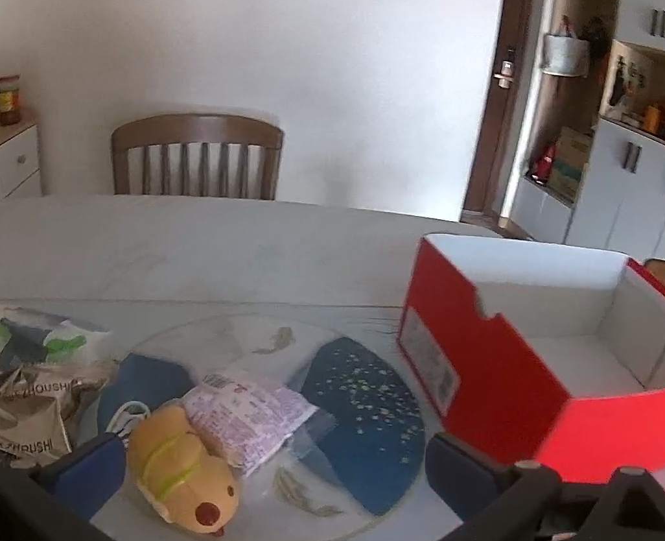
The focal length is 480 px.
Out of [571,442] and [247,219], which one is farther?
[247,219]

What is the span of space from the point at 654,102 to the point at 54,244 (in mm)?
2931

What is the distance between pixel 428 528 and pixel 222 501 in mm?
132

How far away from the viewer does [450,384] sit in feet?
1.145

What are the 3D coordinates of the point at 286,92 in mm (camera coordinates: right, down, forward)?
(-119, -499, 1279)

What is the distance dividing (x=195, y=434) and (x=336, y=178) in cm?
123.0

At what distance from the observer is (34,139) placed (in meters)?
1.113

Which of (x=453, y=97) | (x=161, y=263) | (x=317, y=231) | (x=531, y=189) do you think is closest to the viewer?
(x=161, y=263)

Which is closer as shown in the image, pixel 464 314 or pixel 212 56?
pixel 464 314

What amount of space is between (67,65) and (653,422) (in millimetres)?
1422

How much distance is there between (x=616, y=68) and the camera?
7.186 feet

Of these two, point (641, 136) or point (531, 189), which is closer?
point (641, 136)

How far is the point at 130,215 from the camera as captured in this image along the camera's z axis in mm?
622

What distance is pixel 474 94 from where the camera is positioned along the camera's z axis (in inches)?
53.72

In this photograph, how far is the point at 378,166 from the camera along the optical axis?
1431 millimetres

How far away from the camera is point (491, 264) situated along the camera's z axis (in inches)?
17.05

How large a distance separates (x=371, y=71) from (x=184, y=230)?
914 mm

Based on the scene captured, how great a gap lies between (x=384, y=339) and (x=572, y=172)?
2.635m

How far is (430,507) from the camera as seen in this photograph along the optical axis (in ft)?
0.925

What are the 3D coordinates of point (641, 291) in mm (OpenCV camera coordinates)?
(345, 13, 455)

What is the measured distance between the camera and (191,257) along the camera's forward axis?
53.6 cm

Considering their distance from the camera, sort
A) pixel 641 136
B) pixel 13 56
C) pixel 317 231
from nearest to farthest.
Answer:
1. pixel 317 231
2. pixel 13 56
3. pixel 641 136

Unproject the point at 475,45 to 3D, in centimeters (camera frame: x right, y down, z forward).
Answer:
(43.8, -67.9, 129.3)
